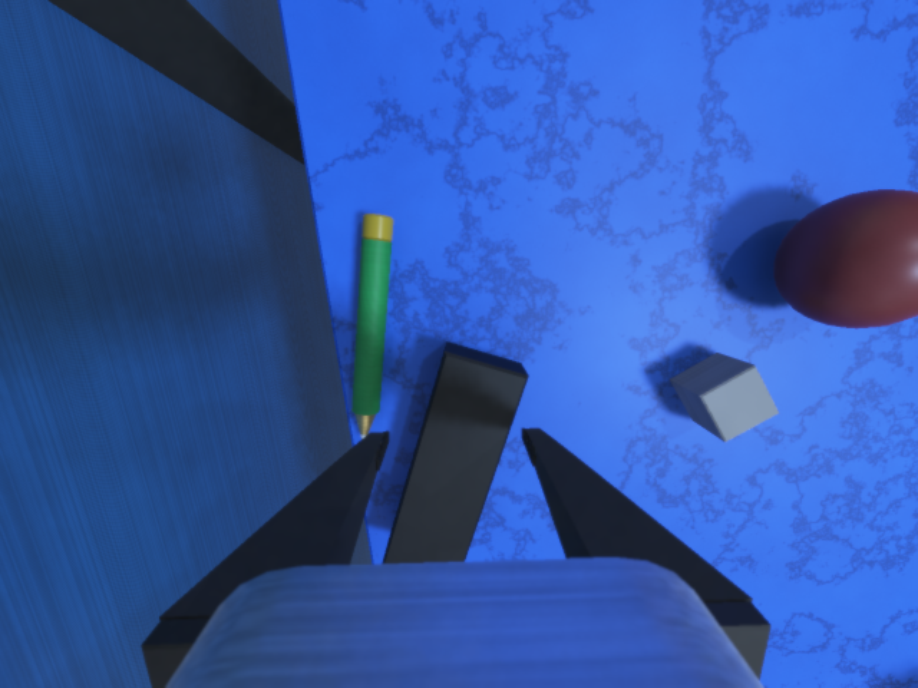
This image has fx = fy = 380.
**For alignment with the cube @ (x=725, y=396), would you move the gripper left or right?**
Right.

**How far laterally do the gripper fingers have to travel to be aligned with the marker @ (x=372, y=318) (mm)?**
Left by 40 millimetres.

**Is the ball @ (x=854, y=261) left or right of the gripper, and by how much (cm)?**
Right by 15.0 centimetres.

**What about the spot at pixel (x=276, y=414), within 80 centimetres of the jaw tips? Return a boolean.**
True

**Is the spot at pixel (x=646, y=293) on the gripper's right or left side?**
Right.

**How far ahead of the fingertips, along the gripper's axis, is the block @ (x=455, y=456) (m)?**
0.006 metres.

